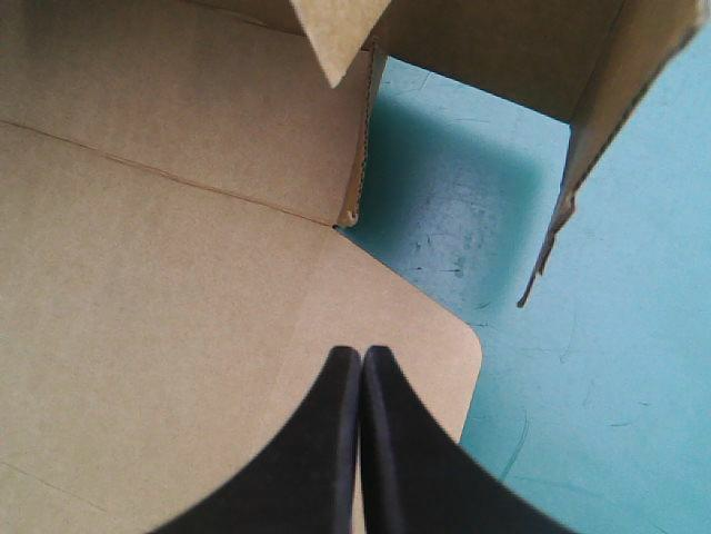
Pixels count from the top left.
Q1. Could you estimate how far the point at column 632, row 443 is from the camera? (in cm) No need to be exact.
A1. 27

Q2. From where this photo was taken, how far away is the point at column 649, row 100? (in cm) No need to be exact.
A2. 30

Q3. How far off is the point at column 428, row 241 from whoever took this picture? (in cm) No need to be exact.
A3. 30

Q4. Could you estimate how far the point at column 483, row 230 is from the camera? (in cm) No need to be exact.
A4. 30

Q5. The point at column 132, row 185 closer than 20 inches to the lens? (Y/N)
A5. Y

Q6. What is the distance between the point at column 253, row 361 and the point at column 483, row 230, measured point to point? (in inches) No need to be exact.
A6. 6

